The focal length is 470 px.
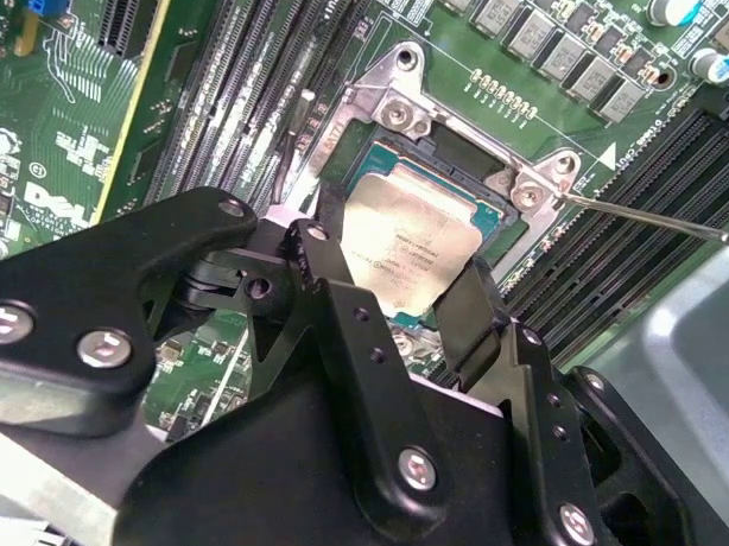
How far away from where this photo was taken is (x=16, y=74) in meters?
0.134

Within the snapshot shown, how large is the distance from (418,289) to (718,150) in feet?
0.315

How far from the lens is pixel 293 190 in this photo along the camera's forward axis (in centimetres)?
14.8

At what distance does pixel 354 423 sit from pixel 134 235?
5.1 centimetres

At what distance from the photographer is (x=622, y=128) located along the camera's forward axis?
0.134 m

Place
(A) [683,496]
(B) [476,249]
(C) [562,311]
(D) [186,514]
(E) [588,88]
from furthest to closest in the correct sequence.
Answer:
(C) [562,311] → (B) [476,249] → (E) [588,88] → (A) [683,496] → (D) [186,514]

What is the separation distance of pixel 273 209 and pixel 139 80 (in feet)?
0.145

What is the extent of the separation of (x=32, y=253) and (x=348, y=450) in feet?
0.179

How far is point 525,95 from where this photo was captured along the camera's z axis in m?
0.130

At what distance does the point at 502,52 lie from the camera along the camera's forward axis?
0.124 meters

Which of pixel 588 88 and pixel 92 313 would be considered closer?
pixel 92 313

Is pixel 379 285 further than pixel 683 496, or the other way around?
pixel 379 285

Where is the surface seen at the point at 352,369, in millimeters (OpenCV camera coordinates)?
(-2, 15, 73)

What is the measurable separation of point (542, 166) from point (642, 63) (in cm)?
3.6

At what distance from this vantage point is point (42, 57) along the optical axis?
0.131 m

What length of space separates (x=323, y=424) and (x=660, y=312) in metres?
0.146

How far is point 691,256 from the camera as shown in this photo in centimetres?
15.5

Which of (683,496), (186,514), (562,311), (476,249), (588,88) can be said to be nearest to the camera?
(186,514)

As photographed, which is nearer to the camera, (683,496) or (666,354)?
(683,496)

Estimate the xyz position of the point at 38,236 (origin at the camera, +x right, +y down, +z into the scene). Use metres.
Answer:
(-0.114, -0.013, 0.164)

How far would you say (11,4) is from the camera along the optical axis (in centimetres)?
10.8

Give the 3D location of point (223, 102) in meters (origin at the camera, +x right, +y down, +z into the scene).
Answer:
(-0.040, -0.049, 0.134)

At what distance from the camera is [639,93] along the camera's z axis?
123 mm
